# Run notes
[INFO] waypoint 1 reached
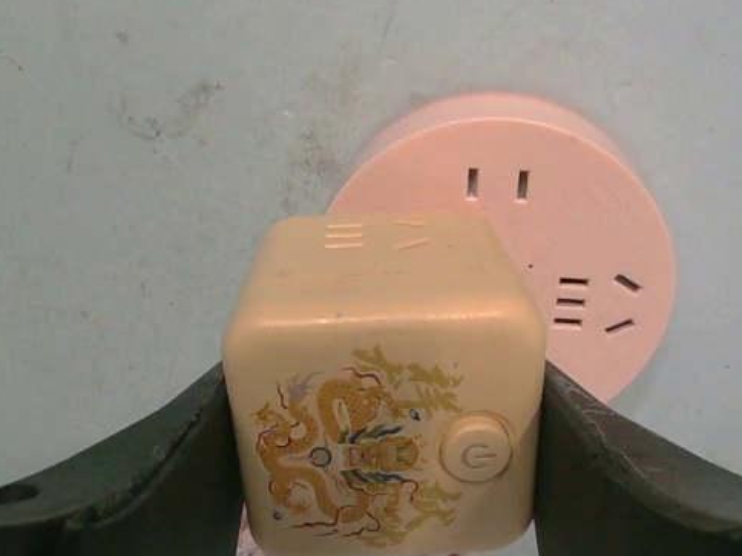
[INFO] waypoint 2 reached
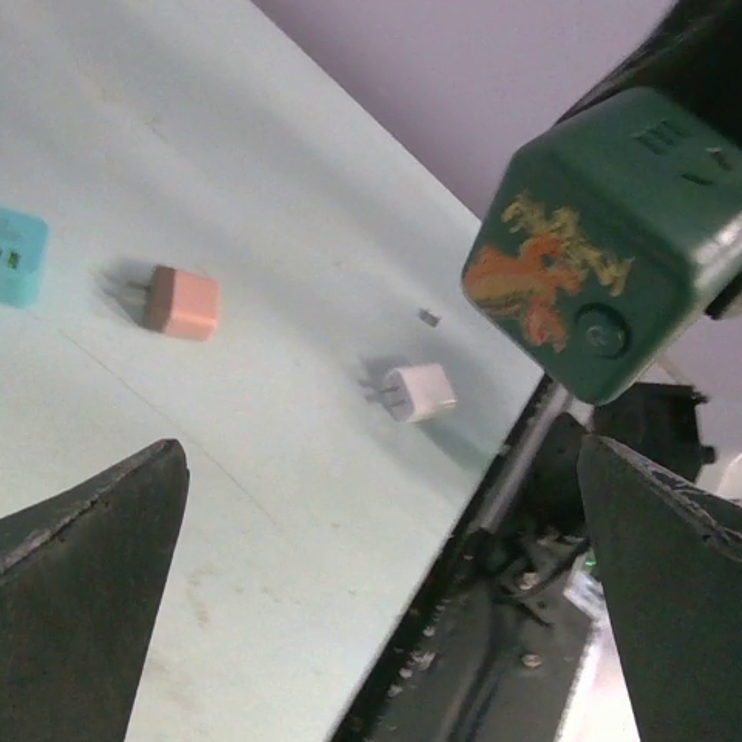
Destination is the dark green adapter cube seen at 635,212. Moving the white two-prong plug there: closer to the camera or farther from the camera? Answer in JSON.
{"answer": "closer"}
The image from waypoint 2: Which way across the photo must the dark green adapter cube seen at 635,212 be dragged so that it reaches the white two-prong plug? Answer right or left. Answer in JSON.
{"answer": "left"}
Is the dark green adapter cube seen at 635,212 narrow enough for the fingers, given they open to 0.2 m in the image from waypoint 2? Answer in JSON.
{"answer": true}
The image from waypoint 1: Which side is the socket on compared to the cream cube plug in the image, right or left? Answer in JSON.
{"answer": "right"}
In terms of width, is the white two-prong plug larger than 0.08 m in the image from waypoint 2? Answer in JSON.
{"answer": false}
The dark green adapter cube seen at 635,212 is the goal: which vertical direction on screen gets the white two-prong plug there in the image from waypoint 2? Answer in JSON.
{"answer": "up"}
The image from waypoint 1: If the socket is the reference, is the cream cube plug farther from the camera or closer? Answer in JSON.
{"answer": "closer"}
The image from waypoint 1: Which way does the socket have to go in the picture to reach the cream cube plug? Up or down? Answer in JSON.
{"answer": "down"}
